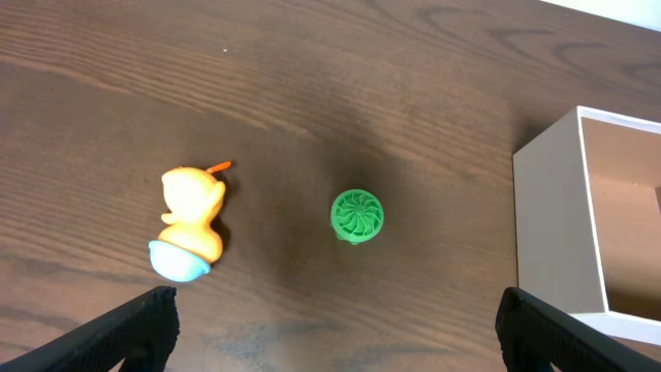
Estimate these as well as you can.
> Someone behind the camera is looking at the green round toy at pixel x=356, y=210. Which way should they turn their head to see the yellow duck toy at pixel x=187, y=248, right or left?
Left
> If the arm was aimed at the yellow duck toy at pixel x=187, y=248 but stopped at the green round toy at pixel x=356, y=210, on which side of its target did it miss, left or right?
Right
